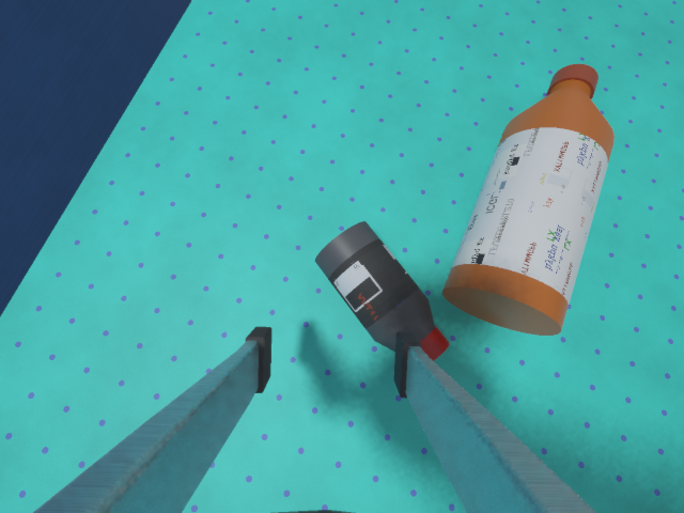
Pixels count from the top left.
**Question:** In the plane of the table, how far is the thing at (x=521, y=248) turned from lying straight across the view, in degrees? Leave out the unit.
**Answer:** 65

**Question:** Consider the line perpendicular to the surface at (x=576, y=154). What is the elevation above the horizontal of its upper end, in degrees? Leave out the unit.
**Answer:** 89

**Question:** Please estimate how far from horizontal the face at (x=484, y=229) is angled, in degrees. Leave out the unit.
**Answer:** 59

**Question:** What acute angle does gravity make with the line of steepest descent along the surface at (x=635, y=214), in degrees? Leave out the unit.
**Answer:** 90

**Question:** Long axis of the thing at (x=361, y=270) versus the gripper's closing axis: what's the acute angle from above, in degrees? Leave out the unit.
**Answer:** 51

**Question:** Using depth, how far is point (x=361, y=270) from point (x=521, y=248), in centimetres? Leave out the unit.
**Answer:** 9

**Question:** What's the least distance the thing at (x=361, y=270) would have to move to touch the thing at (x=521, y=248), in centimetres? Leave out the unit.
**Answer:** 1

